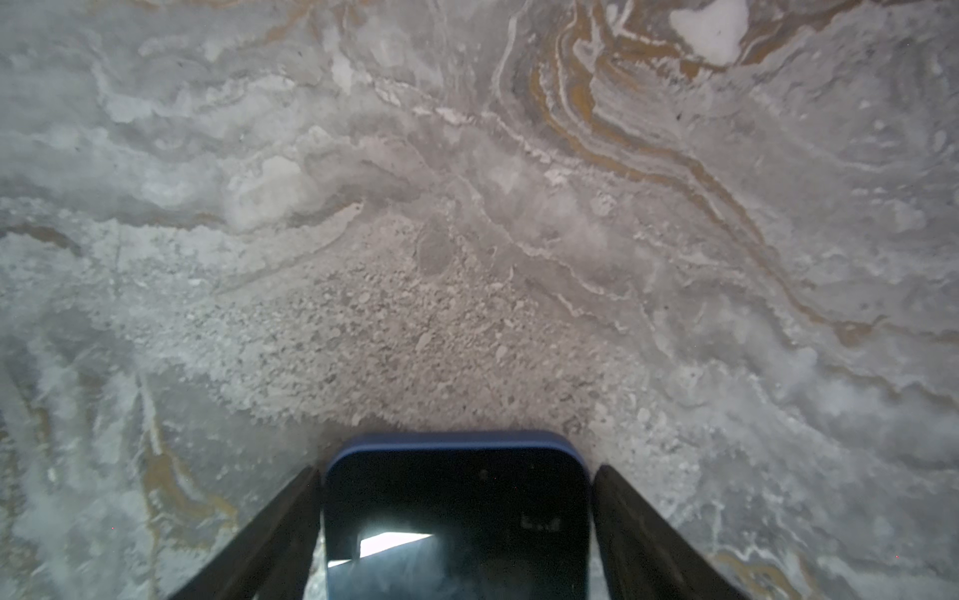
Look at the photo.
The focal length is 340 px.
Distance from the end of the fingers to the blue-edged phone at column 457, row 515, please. Around 8 mm
